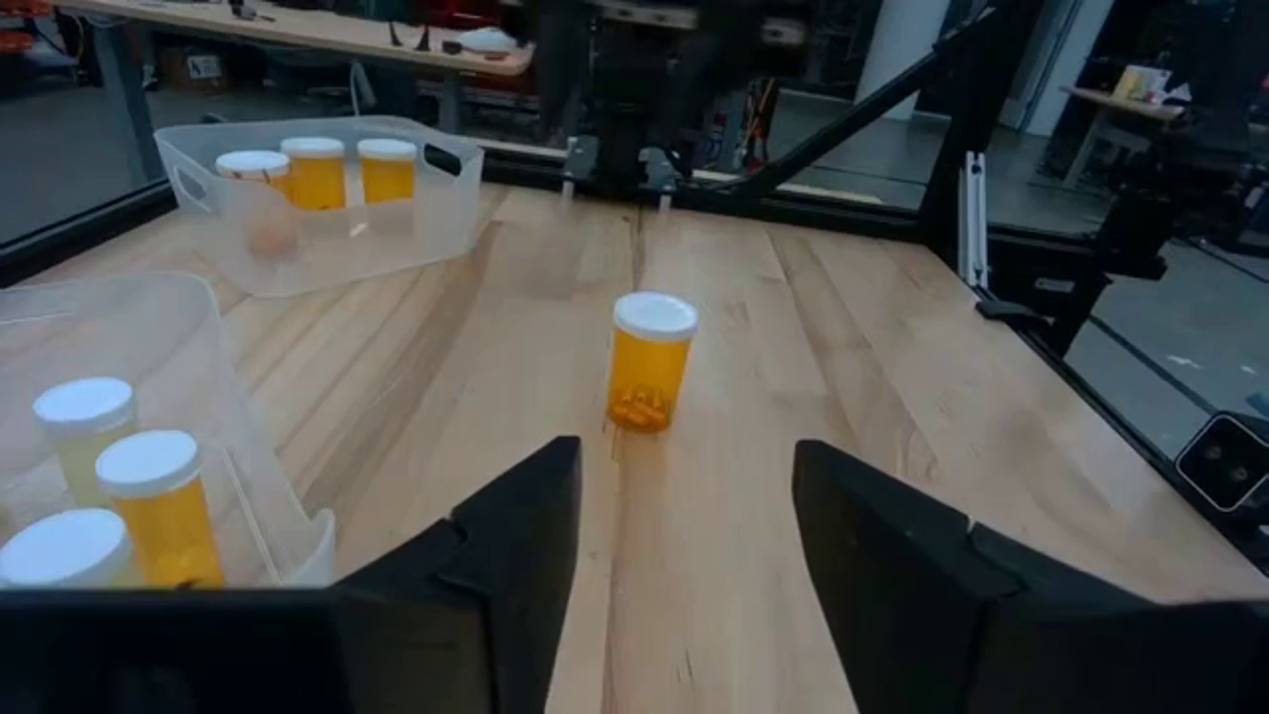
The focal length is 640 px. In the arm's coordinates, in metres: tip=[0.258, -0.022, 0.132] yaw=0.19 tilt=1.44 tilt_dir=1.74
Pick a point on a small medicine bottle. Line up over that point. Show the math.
Small medicine bottle: pixel (86, 409)
Going straight down, the gripper lands: below the picture
Offset right in the picture ~ -0.189 m
Offset up in the picture ~ 0.094 m
Picture right, in the arm's axes = (cos(yaw), sin(yaw)) = (cos(0.19), sin(0.19)) = (0.982, 0.189)
Picture up, in the arm's axes = (-sin(yaw), cos(yaw)) = (-0.189, 0.982)
Move = offset right * picture right + offset up * picture up = -0.189 * (0.982, 0.189) + 0.094 * (-0.189, 0.982) = (-0.203, 0.057) m
Goal = tip + move = (0.258, -0.022) + (-0.203, 0.057) = (0.055, 0.035) m
Distance to move = sqrt((-0.203)**2 + 0.057**2) = 0.211 m
Lined up before moving (within 0.02 m)? 0.211 >= 0.02, so no
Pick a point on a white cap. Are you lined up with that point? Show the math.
White cap: pixel (655, 316)
Going straight down, the gripper lands: below the picture
Offset right in the picture ~ 0.006 m
Offset up in the picture ~ 0.218 m
Picture right, in the arm's axes = (cos(yaw), sin(yaw)) = (cos(0.19), sin(0.19)) = (0.982, 0.189)
Picture up, in the arm's axes = (-sin(yaw), cos(yaw)) = (-0.189, 0.982)
Move = offset right * picture right + offset up * picture up = 0.006 * (0.982, 0.189) + 0.218 * (-0.189, 0.982) = (-0.035, 0.215) m
Goal = tip + move = (0.258, -0.022) + (-0.035, 0.215) = (0.223, 0.193) m
Distance to move = sqrt((-0.035)**2 + 0.215**2) = 0.218 m
Lined up (within 0.02 m)? 0.218 >= 0.02, so no
